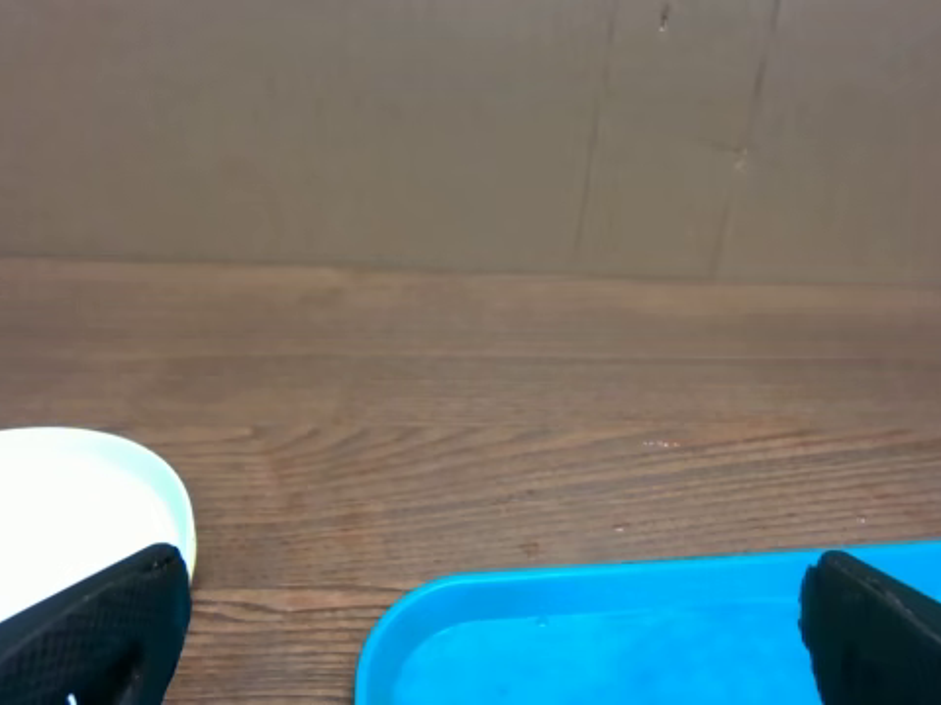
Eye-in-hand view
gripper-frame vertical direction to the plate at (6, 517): Down.
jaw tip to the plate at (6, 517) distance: 311 millimeters.
